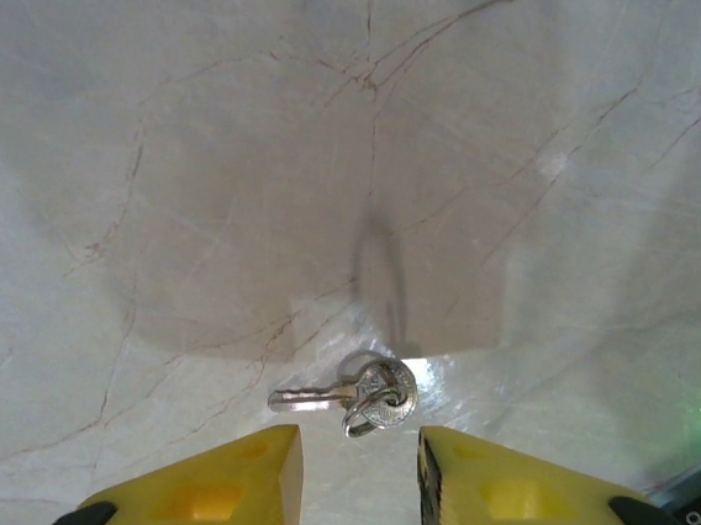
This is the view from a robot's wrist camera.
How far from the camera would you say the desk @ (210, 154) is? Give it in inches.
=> Approximately 3.6 inches.
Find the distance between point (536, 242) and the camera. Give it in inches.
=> Approximately 3.9 inches.
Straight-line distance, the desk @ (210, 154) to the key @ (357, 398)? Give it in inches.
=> Approximately 2.5 inches.
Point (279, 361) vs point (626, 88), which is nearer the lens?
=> Point (626, 88).
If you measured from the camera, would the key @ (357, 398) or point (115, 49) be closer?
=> Point (115, 49).
